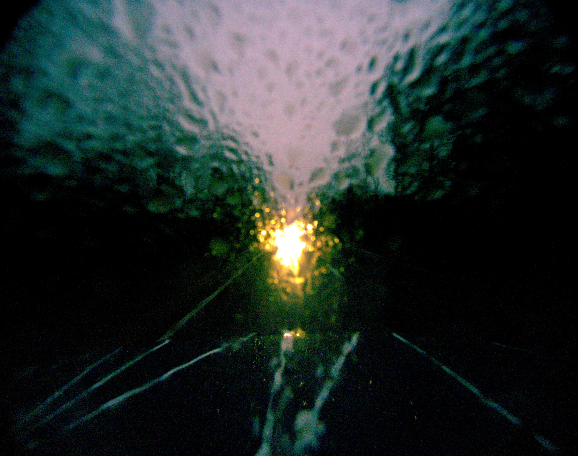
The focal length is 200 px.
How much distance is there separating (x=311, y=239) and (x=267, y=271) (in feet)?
59.9

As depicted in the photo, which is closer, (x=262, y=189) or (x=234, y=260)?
(x=234, y=260)

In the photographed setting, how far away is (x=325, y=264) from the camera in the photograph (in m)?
8.90

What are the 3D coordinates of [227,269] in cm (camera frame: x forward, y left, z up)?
(863, 265, -169)

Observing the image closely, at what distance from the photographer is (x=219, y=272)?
8257 mm

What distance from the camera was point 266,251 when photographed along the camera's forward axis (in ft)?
48.3

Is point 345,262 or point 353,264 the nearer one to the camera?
point 353,264

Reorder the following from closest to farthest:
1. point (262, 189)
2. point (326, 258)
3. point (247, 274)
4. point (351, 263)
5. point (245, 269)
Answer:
point (247, 274) → point (245, 269) → point (351, 263) → point (326, 258) → point (262, 189)

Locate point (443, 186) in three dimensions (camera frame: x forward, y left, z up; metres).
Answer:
(17.30, -13.09, 3.75)

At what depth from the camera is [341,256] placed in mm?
11421

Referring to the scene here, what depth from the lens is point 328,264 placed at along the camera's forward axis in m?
8.97

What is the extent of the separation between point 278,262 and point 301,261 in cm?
109

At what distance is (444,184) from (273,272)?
17.7m

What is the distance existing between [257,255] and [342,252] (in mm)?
5536

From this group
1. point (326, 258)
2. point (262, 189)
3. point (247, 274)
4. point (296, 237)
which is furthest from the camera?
point (262, 189)

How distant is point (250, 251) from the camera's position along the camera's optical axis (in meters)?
15.2

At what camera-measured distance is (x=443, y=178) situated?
17190 mm

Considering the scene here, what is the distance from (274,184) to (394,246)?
4438cm

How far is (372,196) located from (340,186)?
12.7m

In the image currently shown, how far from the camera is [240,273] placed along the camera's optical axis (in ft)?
24.7

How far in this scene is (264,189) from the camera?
49.7 meters

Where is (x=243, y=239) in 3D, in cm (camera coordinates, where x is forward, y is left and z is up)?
(3140, 724, -148)

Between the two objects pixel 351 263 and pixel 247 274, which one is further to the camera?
pixel 351 263
